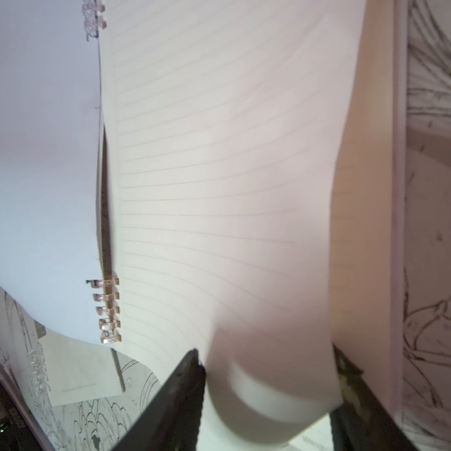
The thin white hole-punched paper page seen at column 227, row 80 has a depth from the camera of 4 inches.
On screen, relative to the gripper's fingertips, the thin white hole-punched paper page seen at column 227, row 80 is higher.
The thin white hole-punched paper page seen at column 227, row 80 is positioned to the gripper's left.
